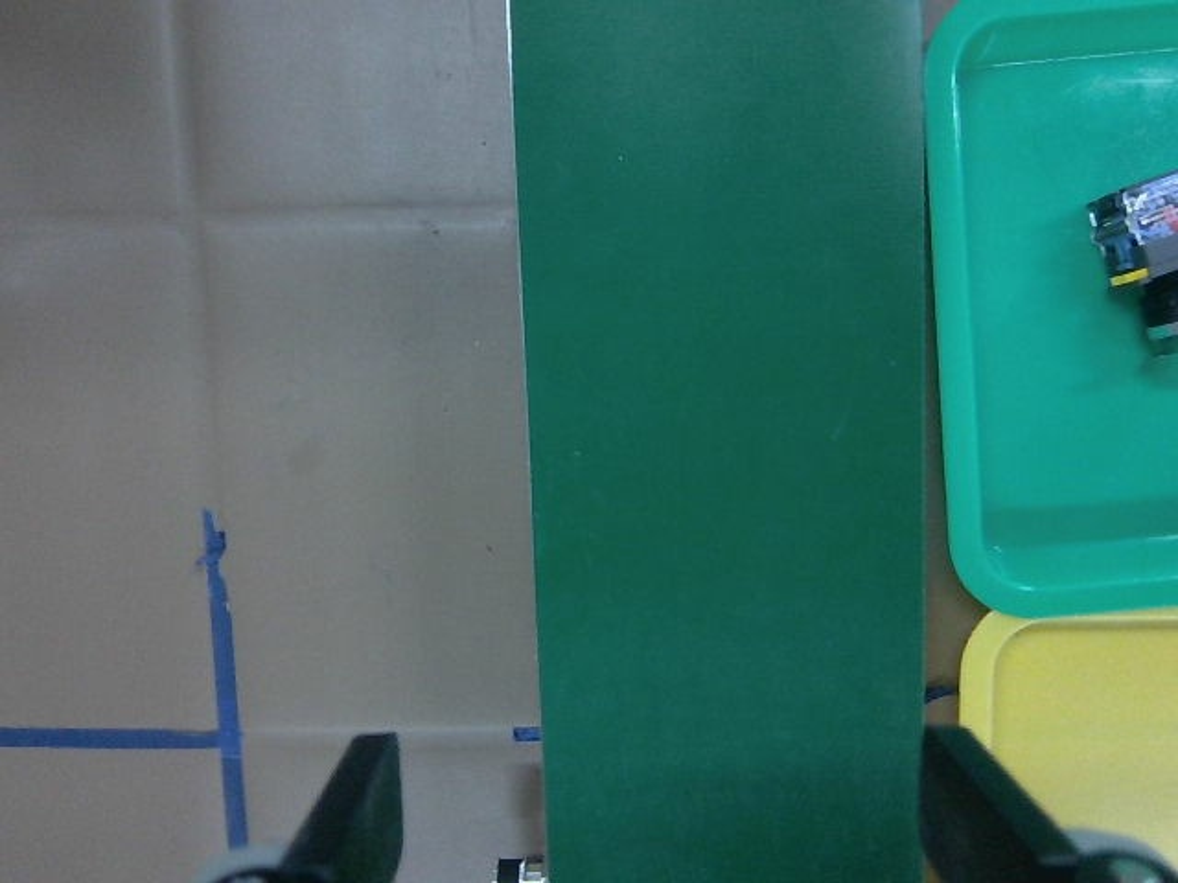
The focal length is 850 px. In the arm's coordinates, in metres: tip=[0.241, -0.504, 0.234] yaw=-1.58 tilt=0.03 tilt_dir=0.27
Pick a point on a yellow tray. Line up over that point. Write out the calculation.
Yellow tray: pixel (1070, 698)
Where the gripper would land: (630, 569)
Gap right in the picture ≈ 0.207 m
Gap up in the picture ≈ -0.078 m
Picture right, in the arm's axes = (cos(yaw), sin(yaw)) = (cos(-1.58), sin(-1.58)) = (-0.009, -1.000)
Picture up, in the arm's axes = (-sin(yaw), cos(yaw)) = (1.000, -0.009)
Move = gap right × picture right + gap up × picture up = 0.207 × (-0.009, -1.000) + (-0.078) × (1.000, -0.009) = (-0.080, -0.206) m
Goal = tip + move = (0.241, -0.504) + (-0.080, -0.206) = (0.161, -0.710) m
Length of the move = √((-0.080)² + (-0.206)²) = 0.221 m
Lined up already (within 0.02 m)? 0.221 ≥ 0.02, so no
